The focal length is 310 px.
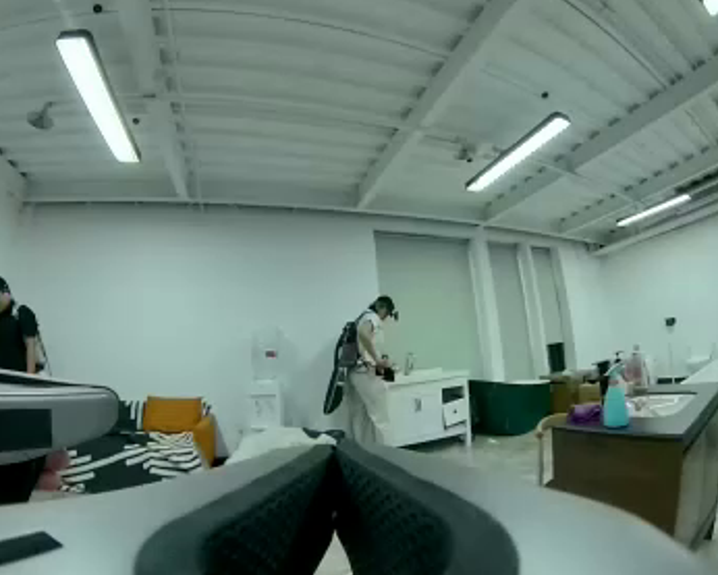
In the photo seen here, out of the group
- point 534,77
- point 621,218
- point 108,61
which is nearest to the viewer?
point 108,61

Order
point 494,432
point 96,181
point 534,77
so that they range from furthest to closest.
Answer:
point 494,432, point 96,181, point 534,77

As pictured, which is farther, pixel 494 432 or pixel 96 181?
pixel 494 432

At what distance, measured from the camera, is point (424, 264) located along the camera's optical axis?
4.00 m

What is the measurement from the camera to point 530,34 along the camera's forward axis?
1.54 meters

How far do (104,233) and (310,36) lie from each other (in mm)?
2758

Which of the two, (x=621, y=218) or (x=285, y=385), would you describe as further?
(x=621, y=218)

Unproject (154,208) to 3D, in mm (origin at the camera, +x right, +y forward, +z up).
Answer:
(-2166, 2872, 847)

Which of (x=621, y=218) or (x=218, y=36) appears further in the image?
(x=621, y=218)

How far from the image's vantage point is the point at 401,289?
3.79 metres

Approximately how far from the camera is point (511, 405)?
3.12 m

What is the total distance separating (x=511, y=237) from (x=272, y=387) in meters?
4.00

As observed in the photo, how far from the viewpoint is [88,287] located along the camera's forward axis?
8.088ft

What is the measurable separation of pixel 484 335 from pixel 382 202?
2.19 metres

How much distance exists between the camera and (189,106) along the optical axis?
6.348 feet

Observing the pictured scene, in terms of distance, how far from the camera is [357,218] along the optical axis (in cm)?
368.7

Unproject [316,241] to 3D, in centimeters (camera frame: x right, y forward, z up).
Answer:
(-47.4, 342.9, 51.2)

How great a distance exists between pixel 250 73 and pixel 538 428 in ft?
8.48

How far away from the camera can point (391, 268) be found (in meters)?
3.81

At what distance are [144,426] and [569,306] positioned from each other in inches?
229.13

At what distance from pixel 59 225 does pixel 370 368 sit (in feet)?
11.66

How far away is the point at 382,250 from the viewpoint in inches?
150.57

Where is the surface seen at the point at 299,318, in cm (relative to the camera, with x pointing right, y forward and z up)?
(-61.1, 317.1, -32.4)
